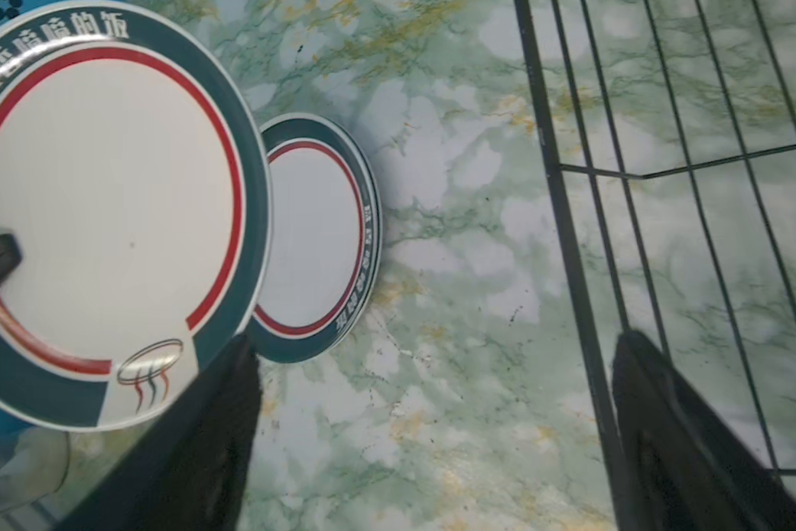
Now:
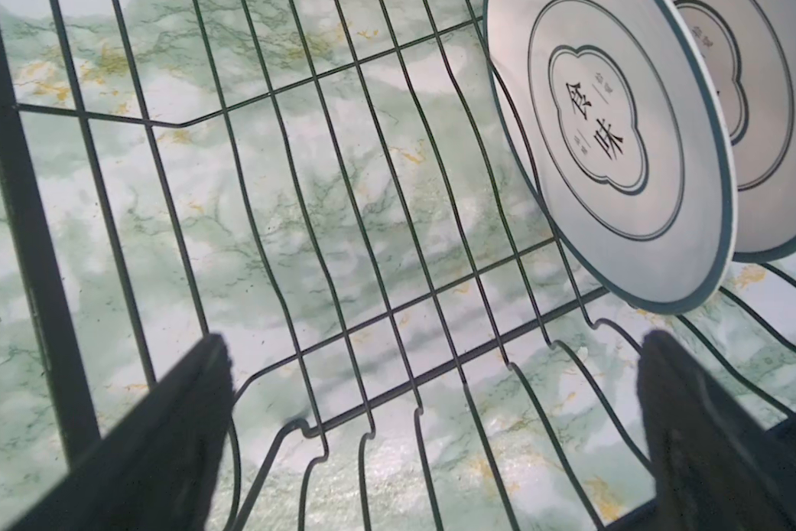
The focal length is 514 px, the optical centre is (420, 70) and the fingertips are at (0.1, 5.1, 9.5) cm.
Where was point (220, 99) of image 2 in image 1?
[684, 153]
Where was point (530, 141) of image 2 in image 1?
out of view
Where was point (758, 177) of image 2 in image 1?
out of view
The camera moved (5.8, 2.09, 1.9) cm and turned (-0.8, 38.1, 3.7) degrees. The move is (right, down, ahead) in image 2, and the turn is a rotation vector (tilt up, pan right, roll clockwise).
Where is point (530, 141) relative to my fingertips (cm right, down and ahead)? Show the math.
Match in image 1: out of view, so can't triangulate
Depth by eye: about 29.2 cm
Right of the camera: about 6.2 cm
Down from the camera: about 3.7 cm
Offset = (right, down, depth) - fingertips = (6.2, 3.7, 29.2) - (0.1, 5.1, 9.5) = (6.1, -1.4, 19.7) cm
If I closed now, would that point be between the fingertips? no
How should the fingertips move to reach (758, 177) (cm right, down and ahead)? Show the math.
Match in image 1: out of view, so can't triangulate
Depth by eye: about 21.4 cm
Right of the camera: about 14.0 cm
Down from the camera: about 4.1 cm
Offset = (right, down, depth) - fingertips = (14.0, 4.1, 21.4) - (0.1, 5.1, 9.5) = (13.9, -1.0, 11.9) cm
If I closed now, would that point be between the fingertips? no
